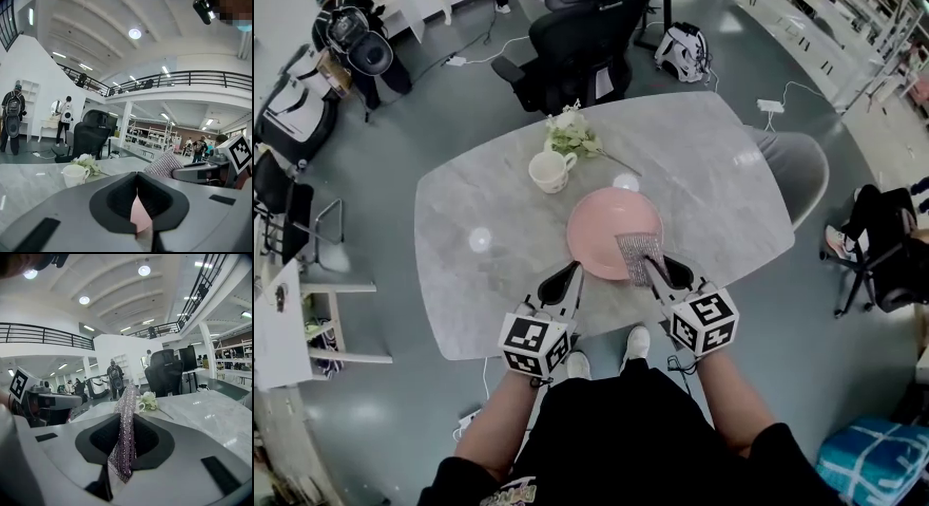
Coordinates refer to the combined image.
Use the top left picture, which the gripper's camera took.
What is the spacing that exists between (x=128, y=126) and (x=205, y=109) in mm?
3529

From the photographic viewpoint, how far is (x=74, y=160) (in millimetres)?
446

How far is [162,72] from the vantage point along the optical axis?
344.6 centimetres

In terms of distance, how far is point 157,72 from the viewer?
11.705ft

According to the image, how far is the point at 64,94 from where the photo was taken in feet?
9.008

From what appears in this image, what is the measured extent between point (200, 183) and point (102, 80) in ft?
21.043

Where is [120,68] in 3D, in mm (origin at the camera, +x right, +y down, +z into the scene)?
(-427, -3480, 4470)

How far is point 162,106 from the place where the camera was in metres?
3.747

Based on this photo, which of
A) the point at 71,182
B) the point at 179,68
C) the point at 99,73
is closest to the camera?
the point at 71,182

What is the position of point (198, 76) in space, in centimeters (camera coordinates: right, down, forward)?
(254.5, -185.7, 203.4)

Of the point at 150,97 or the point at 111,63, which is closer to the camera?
the point at 150,97

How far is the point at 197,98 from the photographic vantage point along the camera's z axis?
189.6 cm

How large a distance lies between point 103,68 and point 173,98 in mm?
4737

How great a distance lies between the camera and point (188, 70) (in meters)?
2.332

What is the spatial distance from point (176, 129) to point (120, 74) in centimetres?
552.6

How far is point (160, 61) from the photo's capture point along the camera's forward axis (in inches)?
127.56

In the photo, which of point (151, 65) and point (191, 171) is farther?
point (151, 65)
